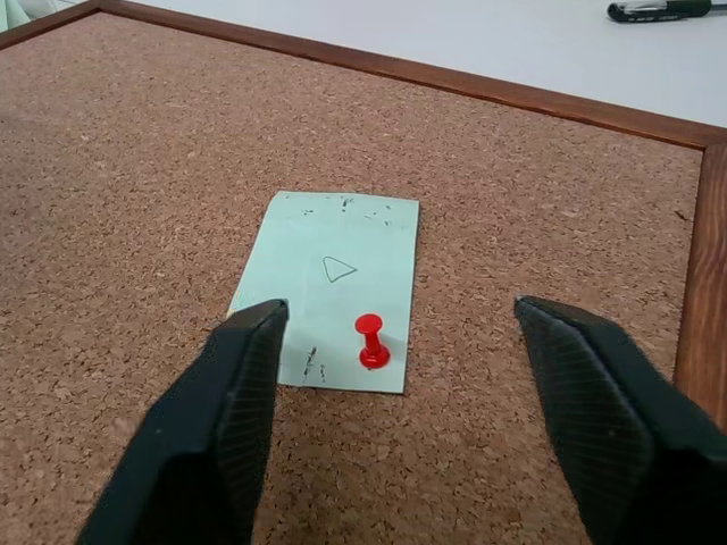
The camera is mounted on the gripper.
**I need the width of the pinned green note. Answer in m. Leave out the unit.**
0.051

**depth of the pinned green note
Answer in m. Leave out the unit.**
0.130

